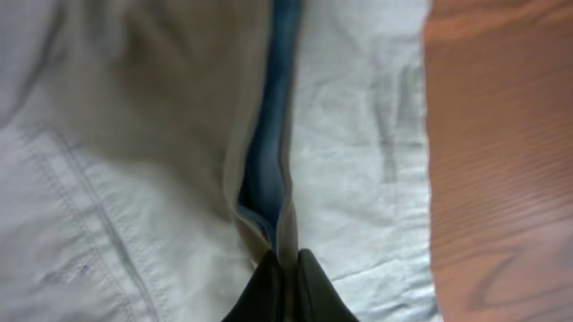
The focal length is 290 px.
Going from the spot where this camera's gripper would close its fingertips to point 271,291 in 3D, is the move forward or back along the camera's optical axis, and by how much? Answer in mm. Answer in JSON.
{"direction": "back", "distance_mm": 29}

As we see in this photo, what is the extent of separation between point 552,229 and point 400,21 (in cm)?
22.7

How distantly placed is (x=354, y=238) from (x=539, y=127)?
0.171m

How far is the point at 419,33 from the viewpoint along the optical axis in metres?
0.187

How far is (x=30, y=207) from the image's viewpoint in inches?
6.33

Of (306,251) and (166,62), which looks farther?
(166,62)

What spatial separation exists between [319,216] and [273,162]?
0.163 ft

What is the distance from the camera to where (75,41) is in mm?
151

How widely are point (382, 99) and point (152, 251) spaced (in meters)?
0.176

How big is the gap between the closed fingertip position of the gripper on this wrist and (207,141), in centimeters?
10.4

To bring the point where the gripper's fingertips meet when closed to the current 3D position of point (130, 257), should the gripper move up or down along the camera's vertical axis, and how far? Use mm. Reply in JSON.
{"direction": "down", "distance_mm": 25}

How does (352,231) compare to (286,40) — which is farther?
(352,231)

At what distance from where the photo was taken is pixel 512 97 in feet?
0.702

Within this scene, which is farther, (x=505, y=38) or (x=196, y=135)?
(x=505, y=38)

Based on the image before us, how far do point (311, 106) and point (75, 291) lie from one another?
18.2cm

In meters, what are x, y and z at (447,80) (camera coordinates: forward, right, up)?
(0.200, 0.110, 0.057)

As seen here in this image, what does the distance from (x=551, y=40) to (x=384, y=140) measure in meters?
0.149

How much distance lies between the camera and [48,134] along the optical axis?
0.524 ft

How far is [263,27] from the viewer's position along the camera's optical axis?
166mm

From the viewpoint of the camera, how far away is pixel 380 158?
196 mm

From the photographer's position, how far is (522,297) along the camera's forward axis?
25.8cm

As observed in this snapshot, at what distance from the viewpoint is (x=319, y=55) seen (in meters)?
0.176

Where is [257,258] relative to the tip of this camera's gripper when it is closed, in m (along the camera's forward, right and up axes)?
(0.100, -0.020, -0.032)

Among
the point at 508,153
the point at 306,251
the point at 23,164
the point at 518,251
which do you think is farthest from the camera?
the point at 518,251

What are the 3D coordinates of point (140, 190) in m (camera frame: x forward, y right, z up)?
(0.174, -0.089, -0.017)

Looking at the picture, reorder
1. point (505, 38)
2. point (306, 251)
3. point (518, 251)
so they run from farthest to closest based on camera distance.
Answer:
point (518, 251)
point (505, 38)
point (306, 251)

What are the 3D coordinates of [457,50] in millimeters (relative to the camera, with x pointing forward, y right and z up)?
(197, 116, 76)
